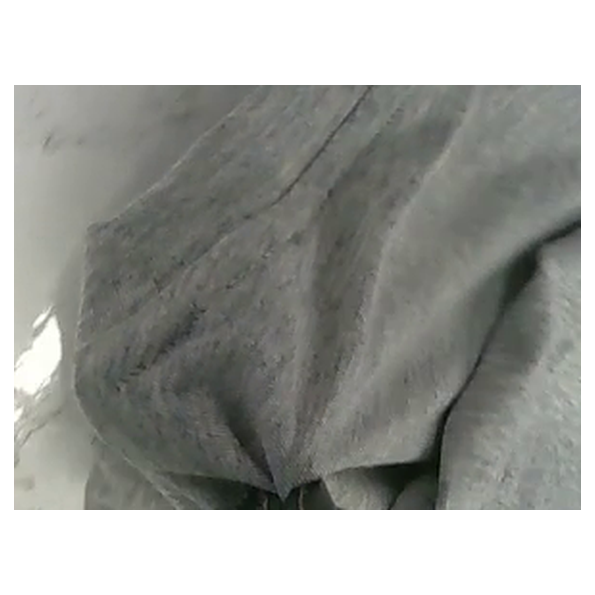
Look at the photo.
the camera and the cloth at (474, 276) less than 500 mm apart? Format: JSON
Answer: {"result": true}
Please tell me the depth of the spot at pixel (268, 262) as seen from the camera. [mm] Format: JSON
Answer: {"result_mm": 190}
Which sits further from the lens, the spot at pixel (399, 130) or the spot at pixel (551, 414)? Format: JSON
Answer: {"result": "spot at pixel (551, 414)"}
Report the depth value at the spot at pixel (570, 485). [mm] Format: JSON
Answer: {"result_mm": 272}
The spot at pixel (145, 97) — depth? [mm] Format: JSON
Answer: {"result_mm": 174}
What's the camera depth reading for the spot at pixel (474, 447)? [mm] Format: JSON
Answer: {"result_mm": 239}
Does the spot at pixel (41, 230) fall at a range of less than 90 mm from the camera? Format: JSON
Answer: {"result": false}
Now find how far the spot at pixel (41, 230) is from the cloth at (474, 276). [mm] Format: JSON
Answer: {"result_mm": 119}
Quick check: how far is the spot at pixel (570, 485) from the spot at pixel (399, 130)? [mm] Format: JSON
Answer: {"result_mm": 155}
